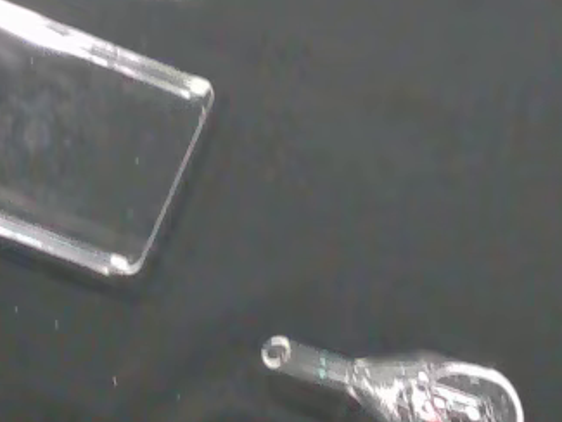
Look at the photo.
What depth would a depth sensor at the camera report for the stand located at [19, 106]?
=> about 45.7 cm
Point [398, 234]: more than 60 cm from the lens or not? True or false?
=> false
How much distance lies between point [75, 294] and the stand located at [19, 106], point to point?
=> about 8.9 cm
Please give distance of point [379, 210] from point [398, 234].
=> about 1.4 cm
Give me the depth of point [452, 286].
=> about 46.1 cm
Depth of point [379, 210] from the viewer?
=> about 47.0 cm
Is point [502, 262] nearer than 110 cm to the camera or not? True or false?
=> true
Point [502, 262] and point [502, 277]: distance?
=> about 0.7 cm
